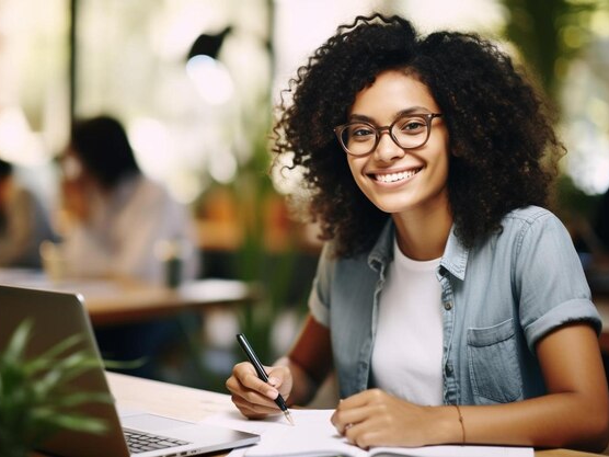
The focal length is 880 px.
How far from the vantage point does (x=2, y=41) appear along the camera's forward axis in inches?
258

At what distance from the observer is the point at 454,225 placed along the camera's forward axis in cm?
159

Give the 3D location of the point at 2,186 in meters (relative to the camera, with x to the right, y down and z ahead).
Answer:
(-1.55, -0.21, 4.50)

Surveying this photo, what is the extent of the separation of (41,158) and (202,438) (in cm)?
555

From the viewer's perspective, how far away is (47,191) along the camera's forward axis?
643 centimetres

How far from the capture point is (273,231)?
19.6 ft

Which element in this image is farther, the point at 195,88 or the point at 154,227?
the point at 195,88

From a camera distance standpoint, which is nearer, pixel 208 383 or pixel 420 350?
pixel 420 350

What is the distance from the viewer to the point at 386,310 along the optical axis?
5.52 feet

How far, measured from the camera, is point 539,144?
1.65m

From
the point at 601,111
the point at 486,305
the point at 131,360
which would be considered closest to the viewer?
the point at 486,305

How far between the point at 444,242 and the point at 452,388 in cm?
27

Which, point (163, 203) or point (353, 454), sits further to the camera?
point (163, 203)

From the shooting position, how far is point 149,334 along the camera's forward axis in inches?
138

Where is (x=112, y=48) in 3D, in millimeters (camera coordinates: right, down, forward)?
(-1418, -1325, 6487)

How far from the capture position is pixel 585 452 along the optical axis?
131 centimetres

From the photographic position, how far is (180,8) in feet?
21.2

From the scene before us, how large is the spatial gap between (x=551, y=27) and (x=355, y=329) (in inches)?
126

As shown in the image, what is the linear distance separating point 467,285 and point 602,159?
3.67 m

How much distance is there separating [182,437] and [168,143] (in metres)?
5.37

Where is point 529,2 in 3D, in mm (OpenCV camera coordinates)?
(1142, -1145, 4494)

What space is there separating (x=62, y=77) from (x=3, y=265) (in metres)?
2.53

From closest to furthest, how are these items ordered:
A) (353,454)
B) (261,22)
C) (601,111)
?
(353,454)
(601,111)
(261,22)
